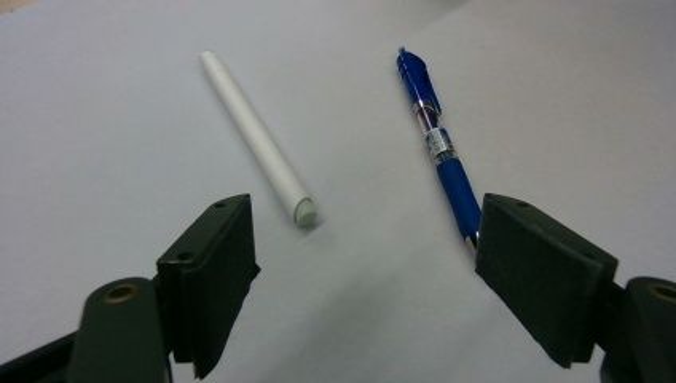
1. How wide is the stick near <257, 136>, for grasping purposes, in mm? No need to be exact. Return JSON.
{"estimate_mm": 14}
